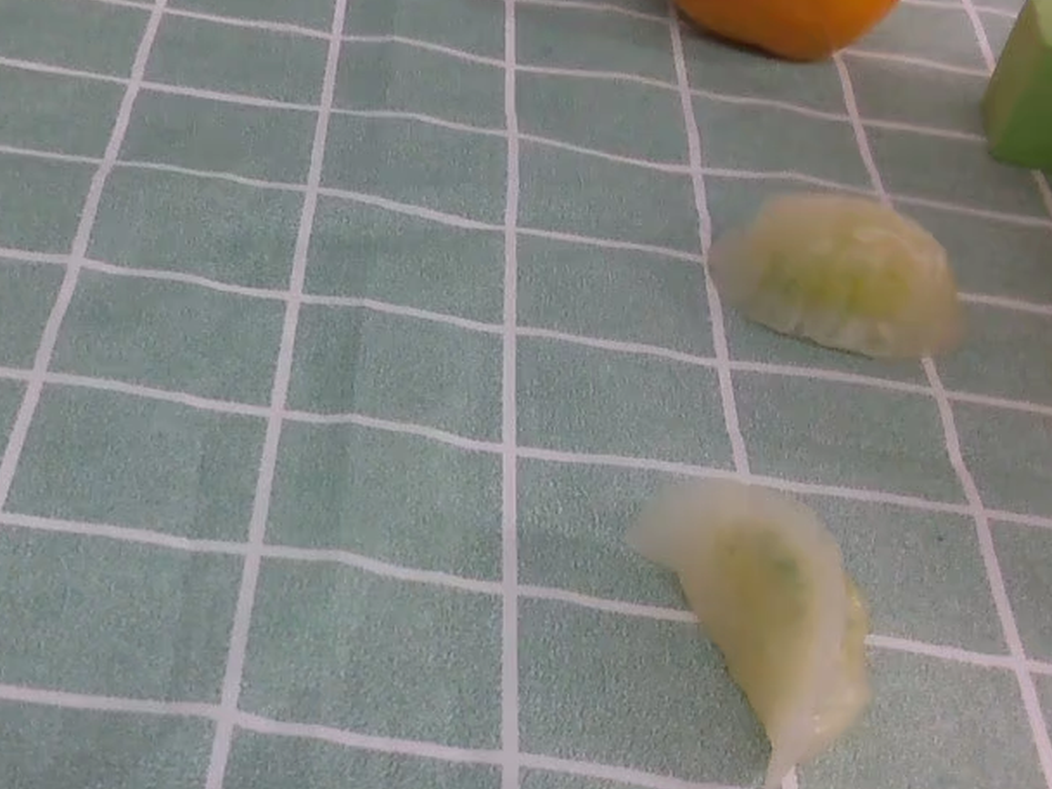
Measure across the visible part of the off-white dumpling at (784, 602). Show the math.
Actual size ≈ 2.6 cm
Endpoints: (714, 642), (845, 569)
Size in the image = √((845 − 714)² + (642 − 569)²) = 150 px
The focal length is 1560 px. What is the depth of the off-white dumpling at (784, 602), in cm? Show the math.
Distance from the camera = focal length × actual size ÷ size in the image = 1560 × 2.6 ÷ 150 = 27.0 cm
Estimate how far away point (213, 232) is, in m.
0.361
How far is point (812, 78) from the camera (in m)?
0.456
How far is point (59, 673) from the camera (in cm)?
26.3
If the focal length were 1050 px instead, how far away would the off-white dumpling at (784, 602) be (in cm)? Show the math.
Distance from the camera = focal length × actual size ÷ size in the image = 1050 × 2.6 ÷ 150 = 18.2 cm
